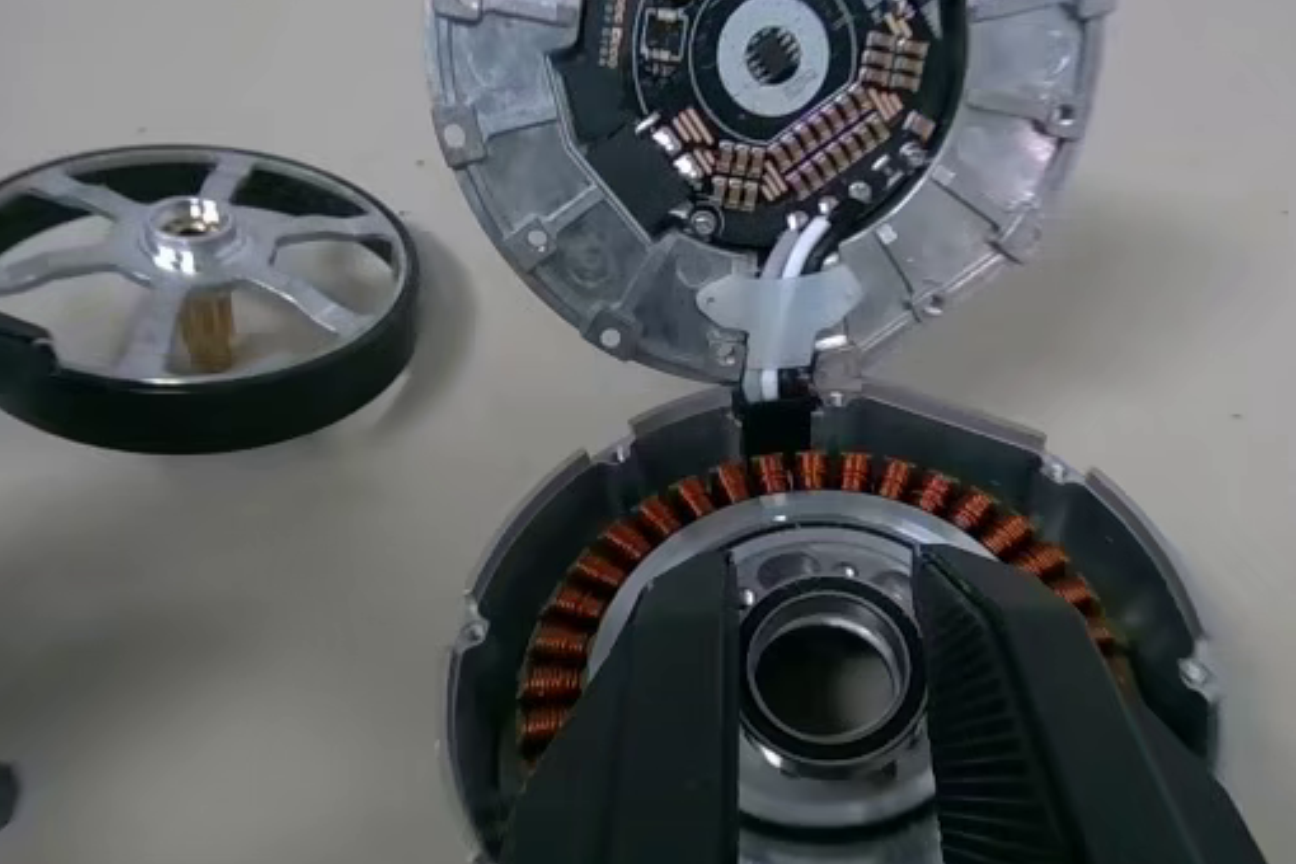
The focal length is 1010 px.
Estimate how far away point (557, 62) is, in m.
0.137
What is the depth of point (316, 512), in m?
0.184
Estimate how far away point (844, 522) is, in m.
0.144
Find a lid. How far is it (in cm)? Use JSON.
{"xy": [761, 108], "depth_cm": 14.4}
